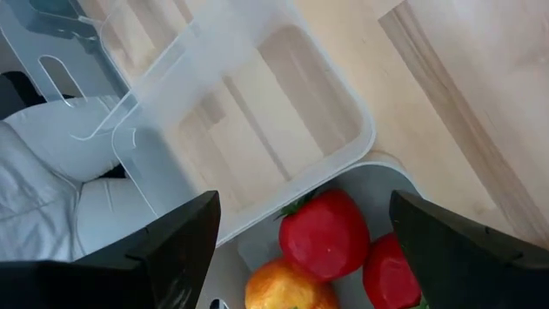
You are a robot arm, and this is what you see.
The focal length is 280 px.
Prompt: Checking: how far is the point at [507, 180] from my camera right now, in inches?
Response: Roughly 7.8 inches from the viewpoint.

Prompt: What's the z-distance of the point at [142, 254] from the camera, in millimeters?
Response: 60 millimeters, roughly.

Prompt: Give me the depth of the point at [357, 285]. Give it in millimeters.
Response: Roughly 256 millimeters.

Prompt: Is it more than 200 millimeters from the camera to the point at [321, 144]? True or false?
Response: True

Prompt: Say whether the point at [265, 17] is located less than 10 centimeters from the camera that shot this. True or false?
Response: False

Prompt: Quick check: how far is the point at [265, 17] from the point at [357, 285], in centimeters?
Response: Estimated: 25.2 centimeters.

